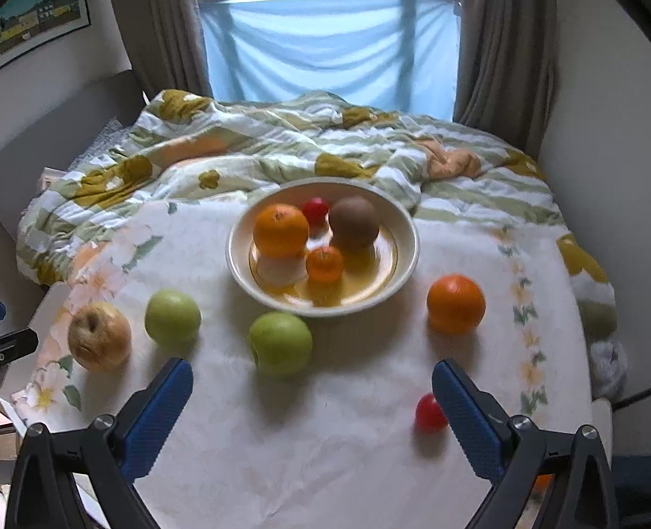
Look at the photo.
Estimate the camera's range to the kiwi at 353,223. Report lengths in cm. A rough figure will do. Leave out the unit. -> 29
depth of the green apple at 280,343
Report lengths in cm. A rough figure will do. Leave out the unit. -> 20
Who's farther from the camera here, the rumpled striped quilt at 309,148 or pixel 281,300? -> rumpled striped quilt at 309,148
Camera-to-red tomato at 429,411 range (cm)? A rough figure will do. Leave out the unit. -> 18
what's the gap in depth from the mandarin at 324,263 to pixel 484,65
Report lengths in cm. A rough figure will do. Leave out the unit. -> 62
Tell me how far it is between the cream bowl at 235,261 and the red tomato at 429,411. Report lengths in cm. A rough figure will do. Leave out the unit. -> 22
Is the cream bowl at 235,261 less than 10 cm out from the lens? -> no
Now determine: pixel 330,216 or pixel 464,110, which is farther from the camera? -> pixel 464,110
